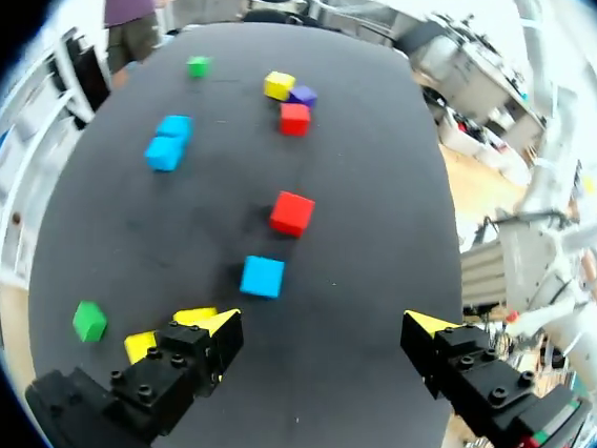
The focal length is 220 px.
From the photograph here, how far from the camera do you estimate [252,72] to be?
327 mm

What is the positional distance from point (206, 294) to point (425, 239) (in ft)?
0.830

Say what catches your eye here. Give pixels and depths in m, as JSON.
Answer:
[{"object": "lone blue cube", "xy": [262, 277], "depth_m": 0.175}]

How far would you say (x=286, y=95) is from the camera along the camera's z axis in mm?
292

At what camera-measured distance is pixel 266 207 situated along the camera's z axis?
23.0 cm

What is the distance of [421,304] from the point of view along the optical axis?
0.209m

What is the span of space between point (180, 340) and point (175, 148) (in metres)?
0.235

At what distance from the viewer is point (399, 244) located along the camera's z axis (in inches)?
9.17

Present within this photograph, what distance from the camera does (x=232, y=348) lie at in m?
0.094

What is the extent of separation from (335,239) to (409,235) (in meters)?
0.093

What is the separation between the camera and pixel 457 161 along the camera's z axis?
1.345m

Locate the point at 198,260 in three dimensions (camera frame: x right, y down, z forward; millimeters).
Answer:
(-100, 35, 201)

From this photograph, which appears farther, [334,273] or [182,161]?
[182,161]

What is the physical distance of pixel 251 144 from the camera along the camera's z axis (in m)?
0.260

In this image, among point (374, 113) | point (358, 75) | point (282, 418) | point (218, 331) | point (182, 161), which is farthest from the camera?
point (358, 75)

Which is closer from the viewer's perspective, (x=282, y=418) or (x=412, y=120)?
(x=282, y=418)

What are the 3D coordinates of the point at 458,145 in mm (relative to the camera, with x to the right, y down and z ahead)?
(1231, -637, 1320)
